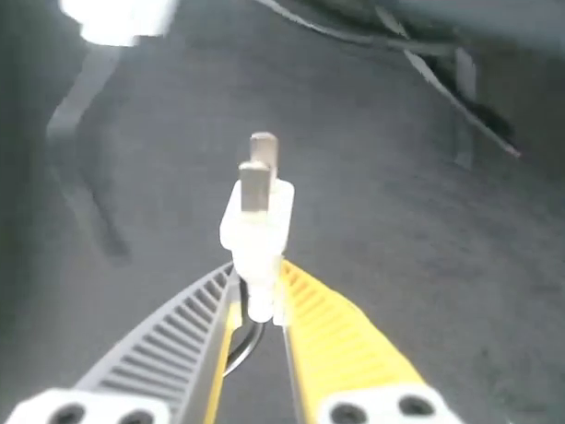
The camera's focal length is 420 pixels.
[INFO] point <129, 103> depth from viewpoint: 20.9 cm
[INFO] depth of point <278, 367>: 22.9 cm
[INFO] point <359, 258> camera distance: 19.2 cm
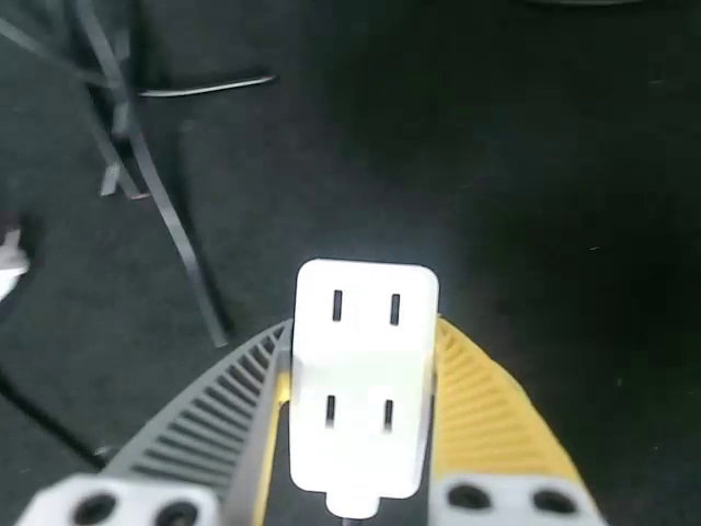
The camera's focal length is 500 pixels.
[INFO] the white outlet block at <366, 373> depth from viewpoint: 11.6 cm
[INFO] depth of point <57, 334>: 20.0 cm
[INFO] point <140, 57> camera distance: 16.4 cm
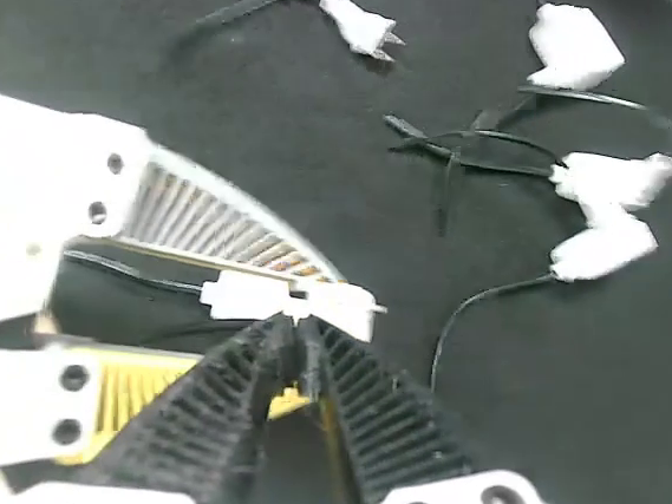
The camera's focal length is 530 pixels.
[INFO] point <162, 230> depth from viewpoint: 12.7 cm
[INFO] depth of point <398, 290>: 33.7 cm
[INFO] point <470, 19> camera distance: 39.2 cm
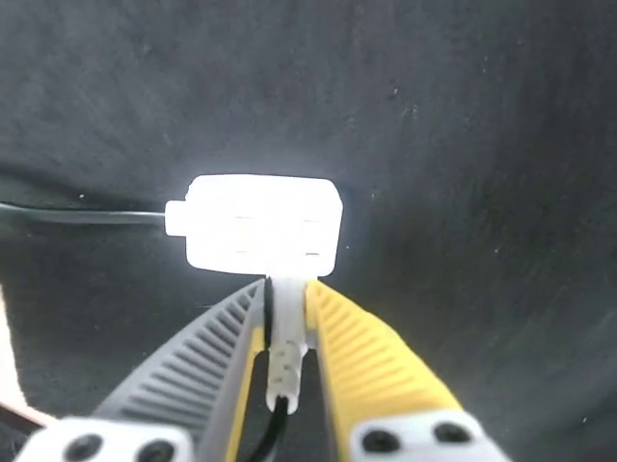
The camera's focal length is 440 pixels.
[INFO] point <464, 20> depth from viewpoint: 14.3 cm
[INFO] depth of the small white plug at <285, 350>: 12.8 cm
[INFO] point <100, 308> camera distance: 16.9 cm
